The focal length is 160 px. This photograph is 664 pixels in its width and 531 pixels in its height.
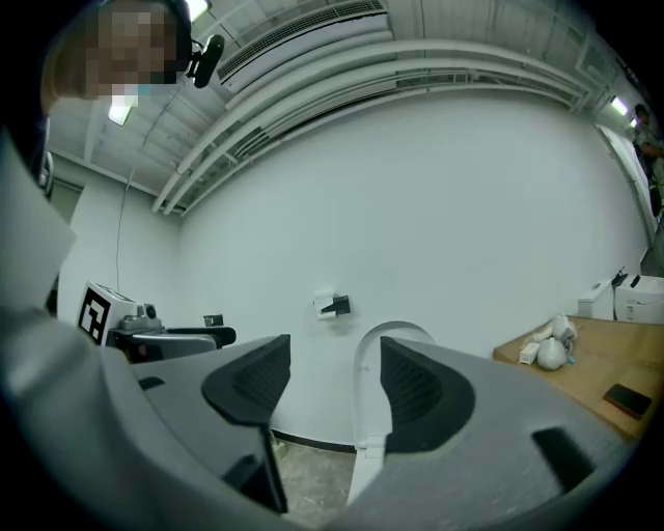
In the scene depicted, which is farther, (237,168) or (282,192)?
(237,168)

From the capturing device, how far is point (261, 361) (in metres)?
0.06

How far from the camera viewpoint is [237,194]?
4.426ft

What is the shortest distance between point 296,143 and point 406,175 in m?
1.01

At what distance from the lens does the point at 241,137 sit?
1.03m

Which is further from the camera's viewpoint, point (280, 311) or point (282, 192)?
point (282, 192)

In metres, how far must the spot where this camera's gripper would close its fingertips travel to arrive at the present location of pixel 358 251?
0.77

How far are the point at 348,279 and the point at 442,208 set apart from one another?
2.162 ft

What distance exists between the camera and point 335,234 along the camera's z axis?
0.92 m

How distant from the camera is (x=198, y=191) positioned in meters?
1.79

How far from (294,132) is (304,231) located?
936 millimetres

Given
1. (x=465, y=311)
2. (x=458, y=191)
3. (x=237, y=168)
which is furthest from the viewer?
(x=237, y=168)

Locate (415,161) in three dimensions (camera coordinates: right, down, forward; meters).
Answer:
(0.520, -0.620, 0.828)

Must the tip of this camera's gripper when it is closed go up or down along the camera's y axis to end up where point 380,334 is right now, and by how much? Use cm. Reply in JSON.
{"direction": "down", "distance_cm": 25.2}

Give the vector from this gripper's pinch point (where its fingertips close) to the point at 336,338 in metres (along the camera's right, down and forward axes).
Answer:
(0.026, 0.390, 0.706)

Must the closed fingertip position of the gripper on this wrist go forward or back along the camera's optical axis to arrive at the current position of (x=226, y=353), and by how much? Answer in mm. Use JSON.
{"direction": "back", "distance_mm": 51}

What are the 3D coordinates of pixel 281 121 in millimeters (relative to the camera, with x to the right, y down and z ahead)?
(-457, -1215, 1080)

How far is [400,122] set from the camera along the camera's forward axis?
90.4 centimetres

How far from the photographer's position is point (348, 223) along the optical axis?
0.91 meters

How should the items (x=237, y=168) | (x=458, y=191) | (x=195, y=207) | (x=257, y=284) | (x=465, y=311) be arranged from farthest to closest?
(x=195, y=207) > (x=237, y=168) > (x=257, y=284) > (x=458, y=191) > (x=465, y=311)

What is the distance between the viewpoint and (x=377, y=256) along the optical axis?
81.9cm

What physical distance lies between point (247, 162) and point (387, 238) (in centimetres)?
150.6

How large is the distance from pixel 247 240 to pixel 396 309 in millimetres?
1178

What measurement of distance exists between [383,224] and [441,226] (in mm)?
317

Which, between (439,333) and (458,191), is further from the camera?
(458,191)

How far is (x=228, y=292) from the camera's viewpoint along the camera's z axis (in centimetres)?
115.5

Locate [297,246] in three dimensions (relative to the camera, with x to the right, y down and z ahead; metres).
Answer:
(-0.234, -0.083, 0.996)
